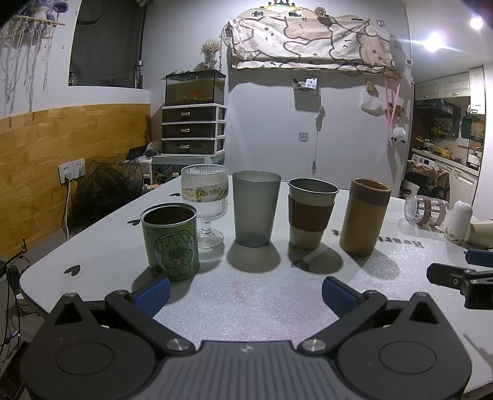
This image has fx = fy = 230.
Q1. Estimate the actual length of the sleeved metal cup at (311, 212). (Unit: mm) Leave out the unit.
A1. 122

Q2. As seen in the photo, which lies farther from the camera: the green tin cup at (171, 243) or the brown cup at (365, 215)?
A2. brown cup

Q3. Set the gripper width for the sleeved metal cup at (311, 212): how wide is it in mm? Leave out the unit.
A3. 69

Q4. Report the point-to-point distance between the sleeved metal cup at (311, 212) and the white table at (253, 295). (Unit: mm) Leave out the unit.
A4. 153

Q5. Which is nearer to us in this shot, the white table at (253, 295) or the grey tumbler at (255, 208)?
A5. white table

